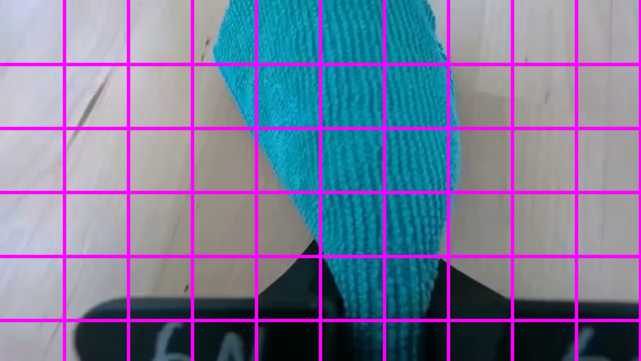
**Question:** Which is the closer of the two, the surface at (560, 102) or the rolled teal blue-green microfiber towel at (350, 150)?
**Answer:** rolled teal blue-green microfiber towel at (350, 150)

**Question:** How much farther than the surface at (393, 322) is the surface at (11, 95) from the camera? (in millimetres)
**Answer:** 61

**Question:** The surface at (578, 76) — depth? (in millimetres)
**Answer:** 123

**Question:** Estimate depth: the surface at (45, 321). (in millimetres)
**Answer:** 108

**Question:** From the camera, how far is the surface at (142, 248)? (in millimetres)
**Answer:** 113

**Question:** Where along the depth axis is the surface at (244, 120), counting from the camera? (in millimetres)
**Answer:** 123

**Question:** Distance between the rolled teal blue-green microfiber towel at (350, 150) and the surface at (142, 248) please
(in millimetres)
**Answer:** 84

